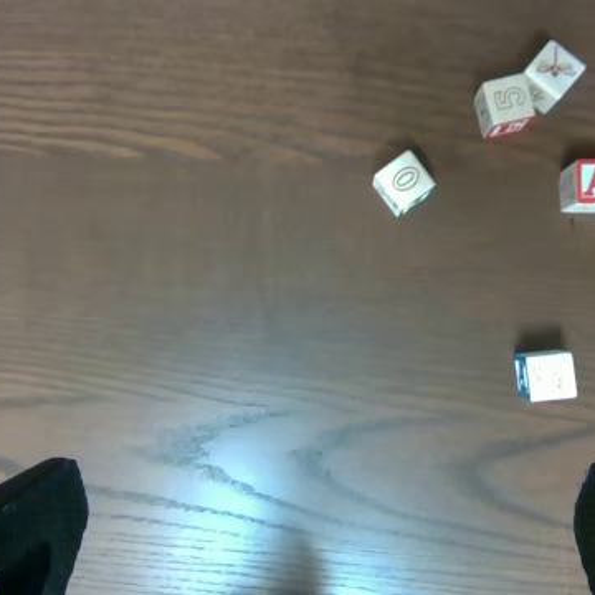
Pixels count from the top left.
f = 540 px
- On which side should I place a label so it sits over the cube seen at column 544, row 369, right or left?
- right
- To move the cube seen at column 544, row 369 toward the frame edge it is already nearest, should the wrist yaw left or right?
- left
